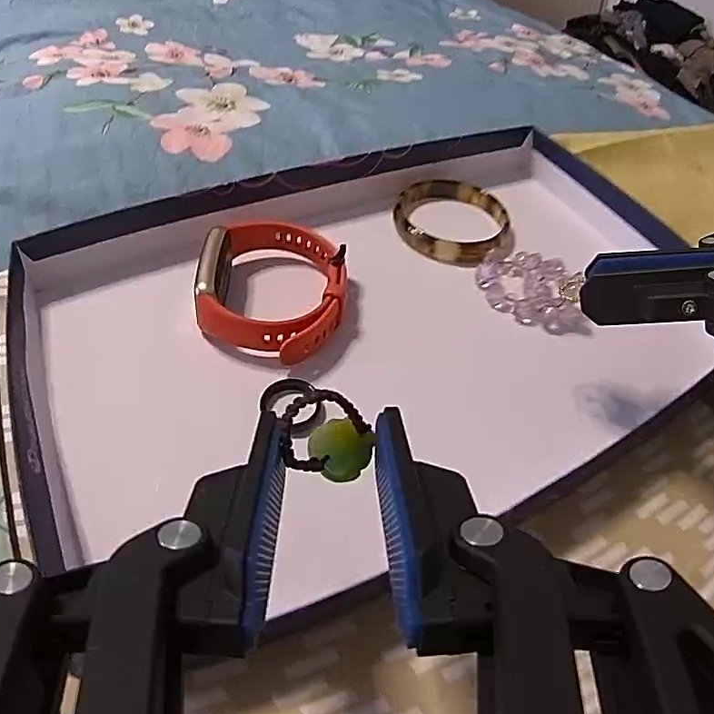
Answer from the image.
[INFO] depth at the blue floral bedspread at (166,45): 70.6 centimetres
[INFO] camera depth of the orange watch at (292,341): 20.7 centimetres
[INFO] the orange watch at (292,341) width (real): 6.1 centimetres
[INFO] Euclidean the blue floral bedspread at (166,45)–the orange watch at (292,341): 64.6 centimetres
